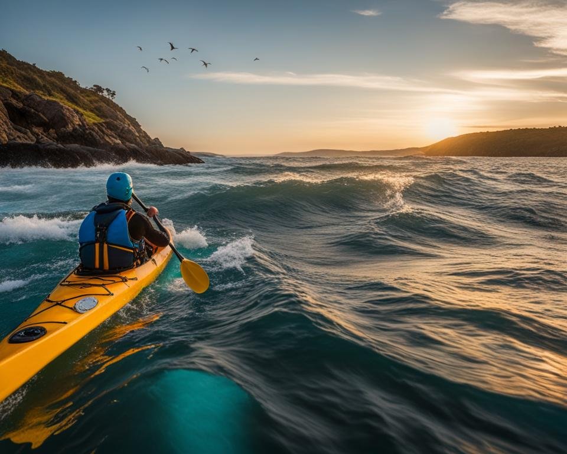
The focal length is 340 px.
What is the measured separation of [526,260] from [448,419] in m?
6.99

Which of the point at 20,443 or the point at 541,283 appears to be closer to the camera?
the point at 20,443

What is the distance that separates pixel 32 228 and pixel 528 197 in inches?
881

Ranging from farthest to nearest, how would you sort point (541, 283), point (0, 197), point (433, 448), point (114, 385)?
point (0, 197) → point (541, 283) → point (114, 385) → point (433, 448)

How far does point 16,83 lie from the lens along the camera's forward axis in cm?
5575

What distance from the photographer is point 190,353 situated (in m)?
4.05

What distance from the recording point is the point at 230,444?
268 centimetres

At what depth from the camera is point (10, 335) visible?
13.0 ft

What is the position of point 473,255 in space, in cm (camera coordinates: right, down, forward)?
(511, 77, 913)

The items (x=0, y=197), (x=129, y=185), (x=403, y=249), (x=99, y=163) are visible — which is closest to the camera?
(x=129, y=185)

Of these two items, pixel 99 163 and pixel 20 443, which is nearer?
pixel 20 443

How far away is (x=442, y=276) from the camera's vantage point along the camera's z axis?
719 cm

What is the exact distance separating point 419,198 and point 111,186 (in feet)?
56.7

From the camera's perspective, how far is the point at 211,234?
11.2m

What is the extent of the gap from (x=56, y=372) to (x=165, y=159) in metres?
46.2

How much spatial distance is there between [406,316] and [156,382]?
369 centimetres

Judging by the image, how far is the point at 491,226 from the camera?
43.4 ft

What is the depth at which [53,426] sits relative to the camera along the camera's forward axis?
305cm

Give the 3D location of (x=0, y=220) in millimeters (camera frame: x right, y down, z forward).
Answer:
(-9834, -215, 11828)

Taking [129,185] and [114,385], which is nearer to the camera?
[114,385]

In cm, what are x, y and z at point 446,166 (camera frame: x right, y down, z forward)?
(1867, -692, 3894)

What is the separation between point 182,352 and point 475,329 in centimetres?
404

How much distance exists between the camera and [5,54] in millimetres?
68312
